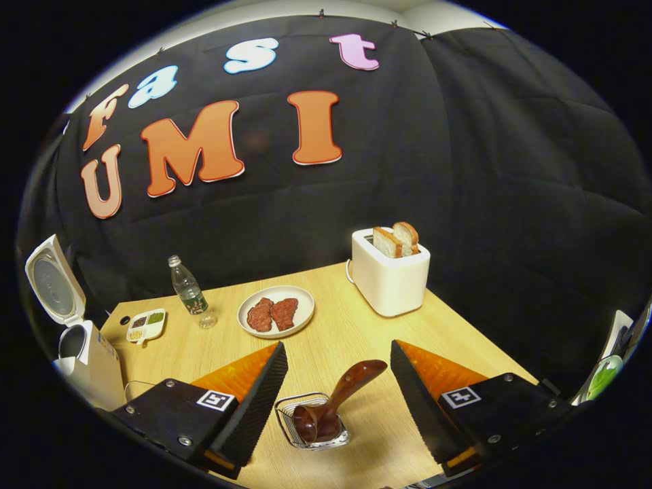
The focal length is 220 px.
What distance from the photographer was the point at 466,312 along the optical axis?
0.770 meters

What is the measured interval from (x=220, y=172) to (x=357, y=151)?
45.1 cm

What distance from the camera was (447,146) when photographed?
71.4 cm

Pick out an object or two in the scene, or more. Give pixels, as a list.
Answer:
- chopstick holder (339, 437)
- wooden spoon (334, 401)

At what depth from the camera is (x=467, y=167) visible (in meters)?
0.677

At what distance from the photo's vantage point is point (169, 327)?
1.566 ft

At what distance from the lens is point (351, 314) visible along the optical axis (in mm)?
483

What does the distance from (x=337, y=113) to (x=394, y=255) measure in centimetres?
55.7

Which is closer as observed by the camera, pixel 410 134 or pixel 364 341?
pixel 364 341

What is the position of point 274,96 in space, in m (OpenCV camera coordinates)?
(-0.170, -0.540, 0.533)

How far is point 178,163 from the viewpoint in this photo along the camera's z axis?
1.772ft

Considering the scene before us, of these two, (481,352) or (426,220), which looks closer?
(481,352)

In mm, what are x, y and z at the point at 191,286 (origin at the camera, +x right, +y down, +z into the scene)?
(-318, 109, 439)

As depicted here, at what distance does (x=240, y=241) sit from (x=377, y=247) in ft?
1.501

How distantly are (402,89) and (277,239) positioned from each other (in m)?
0.808

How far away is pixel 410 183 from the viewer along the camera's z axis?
2.465 ft

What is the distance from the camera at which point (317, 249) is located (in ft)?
2.523

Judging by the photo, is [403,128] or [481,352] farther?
[403,128]
